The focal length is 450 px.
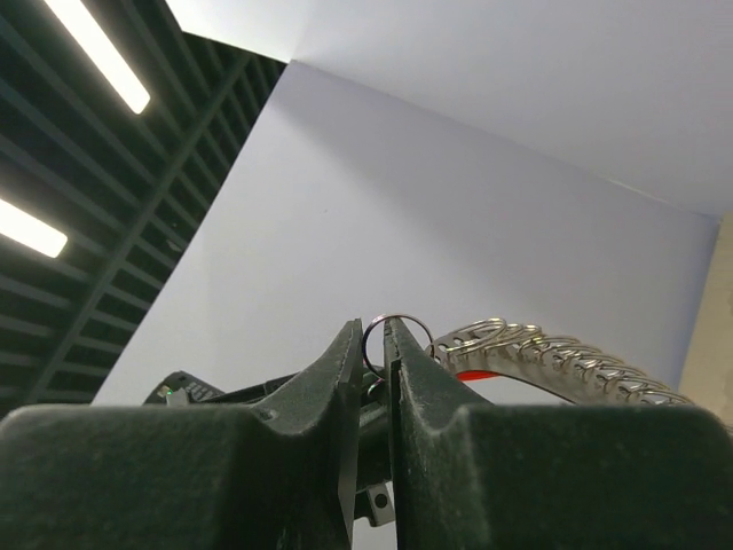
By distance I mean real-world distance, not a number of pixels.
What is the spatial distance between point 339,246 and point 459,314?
25.8 centimetres

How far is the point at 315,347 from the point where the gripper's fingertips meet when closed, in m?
0.68

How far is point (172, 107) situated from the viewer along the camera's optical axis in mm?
2209

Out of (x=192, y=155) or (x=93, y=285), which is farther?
(x=192, y=155)

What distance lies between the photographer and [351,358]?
10.9cm

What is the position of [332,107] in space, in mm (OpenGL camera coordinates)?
(-85, 356, -920)

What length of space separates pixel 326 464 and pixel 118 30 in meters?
2.20

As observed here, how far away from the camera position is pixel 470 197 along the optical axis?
2.867 feet

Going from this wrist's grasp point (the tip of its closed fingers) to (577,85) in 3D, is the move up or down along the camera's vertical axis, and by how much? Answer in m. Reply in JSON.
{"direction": "up", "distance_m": 0.325}

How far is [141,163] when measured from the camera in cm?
217.1

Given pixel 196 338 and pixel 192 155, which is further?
pixel 192 155

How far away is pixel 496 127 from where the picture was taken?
0.88 meters

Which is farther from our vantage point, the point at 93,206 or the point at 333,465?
the point at 93,206

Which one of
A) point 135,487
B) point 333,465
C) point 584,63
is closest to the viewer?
point 135,487

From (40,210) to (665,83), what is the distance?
2077 millimetres

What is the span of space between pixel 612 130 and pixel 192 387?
780 millimetres

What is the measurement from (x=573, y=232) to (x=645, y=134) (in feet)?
0.66

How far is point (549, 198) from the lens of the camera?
34.29 inches

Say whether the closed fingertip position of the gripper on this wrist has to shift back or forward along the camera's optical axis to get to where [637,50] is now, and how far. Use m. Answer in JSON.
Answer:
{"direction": "forward", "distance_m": 0.462}

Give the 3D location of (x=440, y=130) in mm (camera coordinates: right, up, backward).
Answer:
(133, 304, -904)

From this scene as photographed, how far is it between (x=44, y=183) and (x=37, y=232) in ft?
0.62

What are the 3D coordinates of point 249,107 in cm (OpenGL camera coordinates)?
(-78.8, 109.4, -281.8)

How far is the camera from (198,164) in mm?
2587

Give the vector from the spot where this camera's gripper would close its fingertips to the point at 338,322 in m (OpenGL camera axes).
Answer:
(-0.064, -0.060, -0.673)

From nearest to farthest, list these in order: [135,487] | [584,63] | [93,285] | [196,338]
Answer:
1. [135,487]
2. [584,63]
3. [196,338]
4. [93,285]

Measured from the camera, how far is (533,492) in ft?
0.10

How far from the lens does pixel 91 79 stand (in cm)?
172.0
